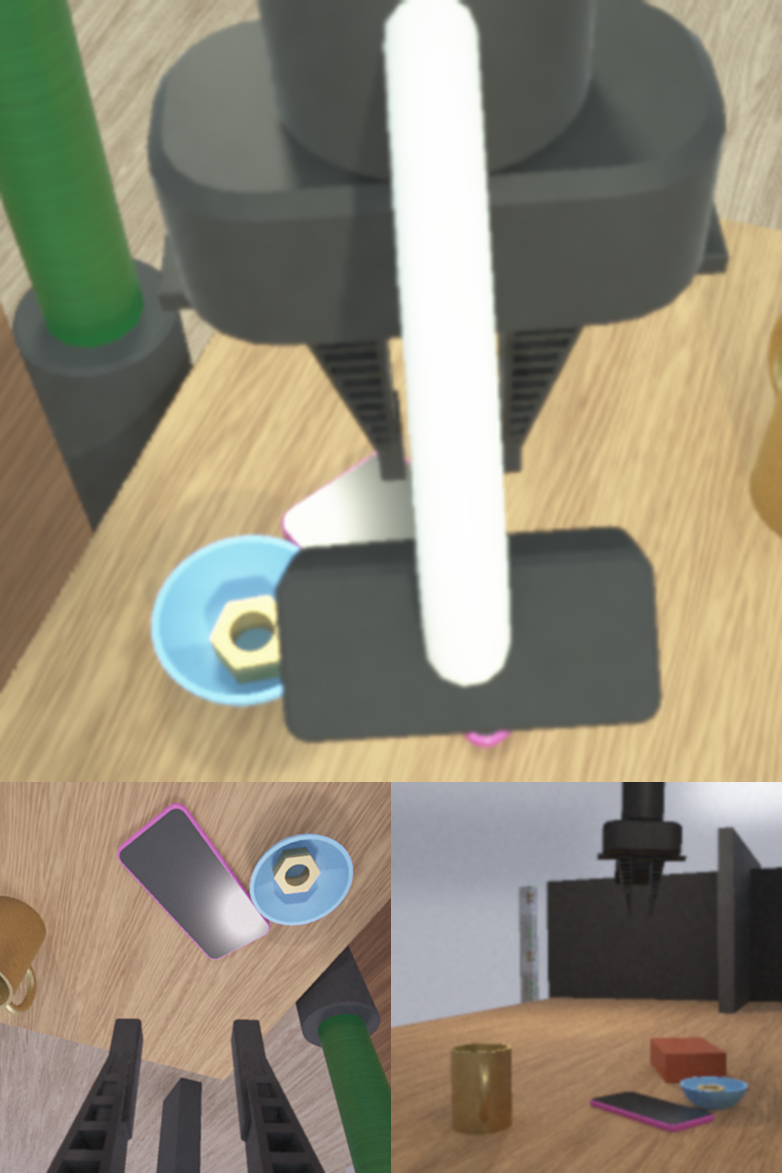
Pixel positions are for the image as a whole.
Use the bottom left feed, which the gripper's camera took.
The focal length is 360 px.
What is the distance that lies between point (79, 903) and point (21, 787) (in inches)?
4.27

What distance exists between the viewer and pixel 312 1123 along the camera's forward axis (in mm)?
2432

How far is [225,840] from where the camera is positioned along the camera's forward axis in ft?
1.006

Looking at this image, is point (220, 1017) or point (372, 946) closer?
point (220, 1017)

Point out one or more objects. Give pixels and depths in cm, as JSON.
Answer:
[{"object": "bowl", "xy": [318, 894], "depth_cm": 32.7}, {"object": "nut", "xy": [300, 879], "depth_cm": 31.4}, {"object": "phone", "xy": [192, 882], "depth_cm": 32.5}]

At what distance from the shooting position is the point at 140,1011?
0.462m

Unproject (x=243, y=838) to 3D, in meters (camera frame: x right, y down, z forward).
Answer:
(0.041, -0.117, 0.305)

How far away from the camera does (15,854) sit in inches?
12.53

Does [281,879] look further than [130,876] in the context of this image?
No

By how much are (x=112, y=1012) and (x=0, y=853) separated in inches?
8.90

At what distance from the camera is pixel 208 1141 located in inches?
106.20

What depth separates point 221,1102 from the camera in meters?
2.276

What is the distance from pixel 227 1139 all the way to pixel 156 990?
8.281 ft

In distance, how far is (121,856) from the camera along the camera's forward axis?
309mm

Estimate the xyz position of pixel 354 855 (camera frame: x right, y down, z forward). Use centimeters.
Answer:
(13.5, -10.4, 31.3)

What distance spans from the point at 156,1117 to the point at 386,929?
2.056 meters

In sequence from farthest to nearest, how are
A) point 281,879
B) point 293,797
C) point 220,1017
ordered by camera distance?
point 220,1017, point 281,879, point 293,797

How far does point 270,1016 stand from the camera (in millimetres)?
461
